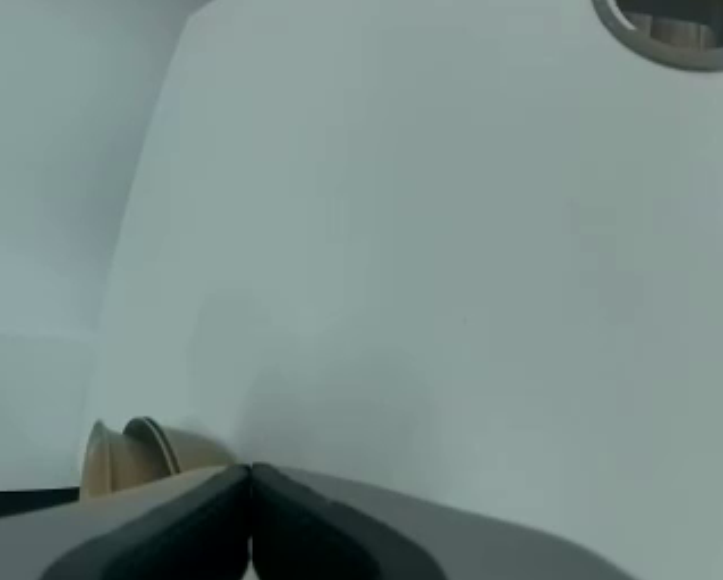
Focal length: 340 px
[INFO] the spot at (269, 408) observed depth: 18cm
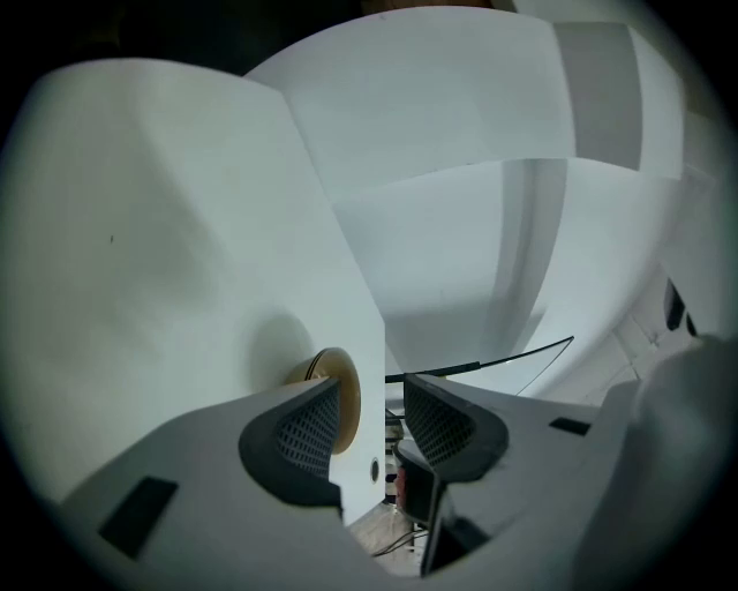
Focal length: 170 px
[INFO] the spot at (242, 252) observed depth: 15cm
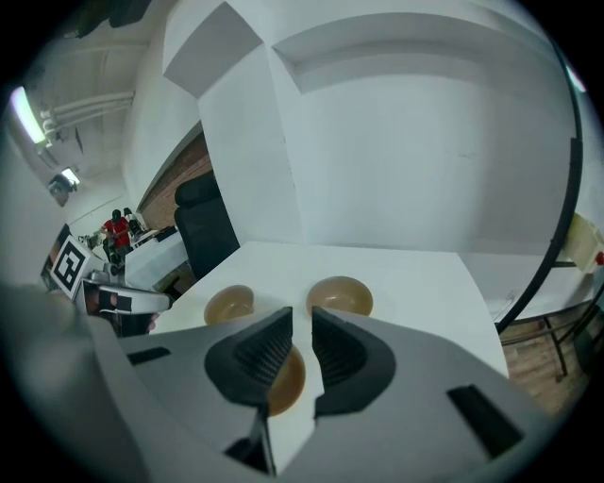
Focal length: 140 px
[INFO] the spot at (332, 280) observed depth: 28cm
